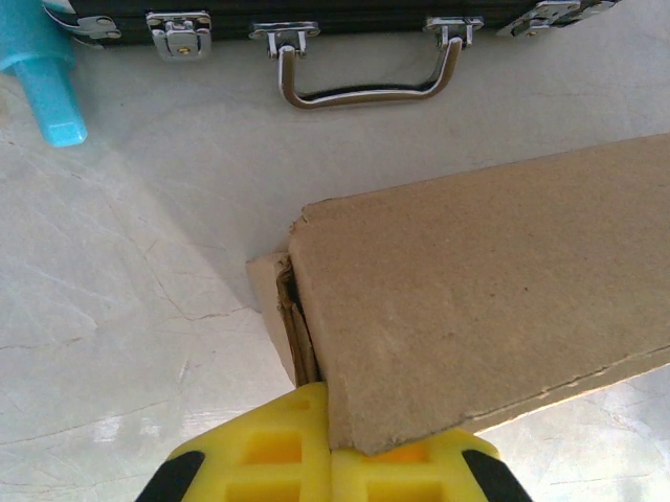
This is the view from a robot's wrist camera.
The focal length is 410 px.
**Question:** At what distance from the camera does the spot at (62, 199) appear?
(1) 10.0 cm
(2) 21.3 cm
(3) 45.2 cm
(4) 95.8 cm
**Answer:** (2)

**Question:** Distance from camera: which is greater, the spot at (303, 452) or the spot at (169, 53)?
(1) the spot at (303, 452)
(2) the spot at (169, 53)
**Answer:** (2)

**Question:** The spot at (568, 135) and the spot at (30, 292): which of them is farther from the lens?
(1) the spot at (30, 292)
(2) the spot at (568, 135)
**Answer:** (2)

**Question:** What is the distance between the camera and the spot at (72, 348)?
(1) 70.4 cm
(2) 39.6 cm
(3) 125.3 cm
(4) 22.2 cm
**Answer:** (4)

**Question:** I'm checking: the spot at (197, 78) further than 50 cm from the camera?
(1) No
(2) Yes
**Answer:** (1)

